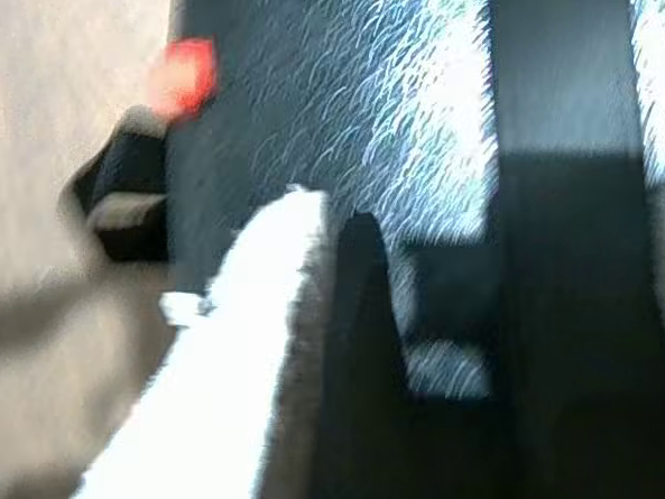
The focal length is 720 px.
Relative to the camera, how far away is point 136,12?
35.7 cm

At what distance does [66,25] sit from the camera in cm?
37.0

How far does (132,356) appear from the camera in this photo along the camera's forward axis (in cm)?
35.9

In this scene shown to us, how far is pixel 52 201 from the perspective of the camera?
37.4 centimetres

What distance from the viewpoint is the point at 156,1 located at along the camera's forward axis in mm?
354

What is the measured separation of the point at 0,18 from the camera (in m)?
0.382

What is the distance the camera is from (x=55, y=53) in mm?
372

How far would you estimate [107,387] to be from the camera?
364 mm
